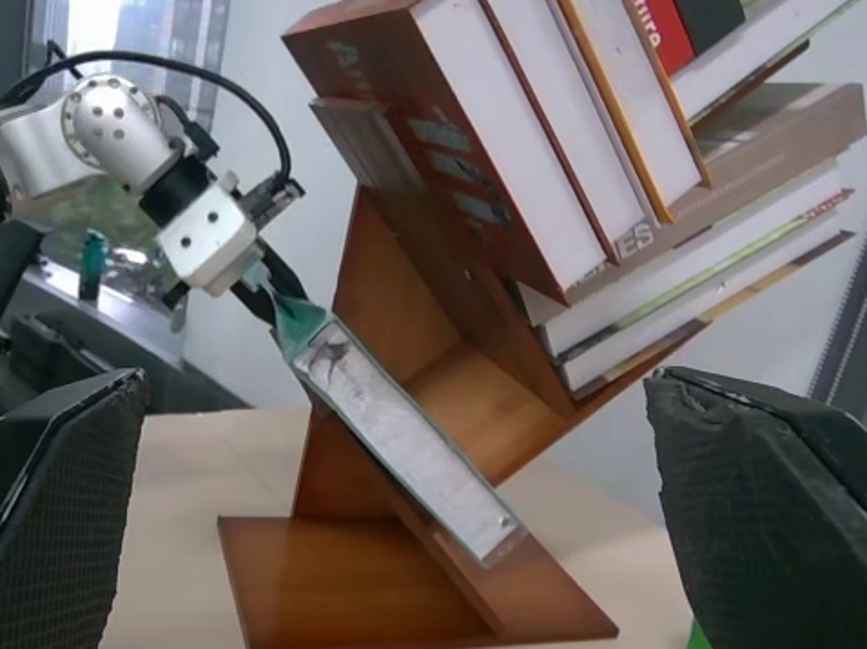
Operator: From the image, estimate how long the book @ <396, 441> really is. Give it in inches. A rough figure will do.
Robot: 7 in
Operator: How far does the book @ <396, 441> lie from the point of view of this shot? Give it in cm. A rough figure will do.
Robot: 38 cm
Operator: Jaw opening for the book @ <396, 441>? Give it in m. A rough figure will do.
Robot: 0.04 m
